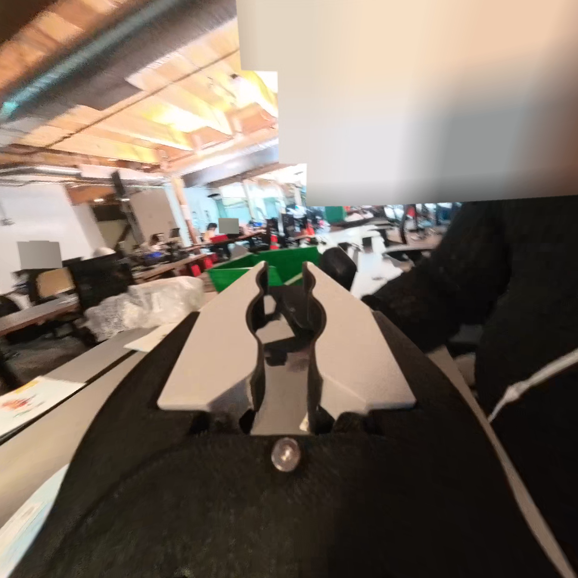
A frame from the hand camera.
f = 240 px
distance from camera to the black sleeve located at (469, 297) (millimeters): 331
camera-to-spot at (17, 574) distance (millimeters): 39
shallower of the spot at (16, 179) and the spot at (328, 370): spot at (328, 370)
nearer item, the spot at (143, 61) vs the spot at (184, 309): spot at (184, 309)
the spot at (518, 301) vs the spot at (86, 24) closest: spot at (518, 301)
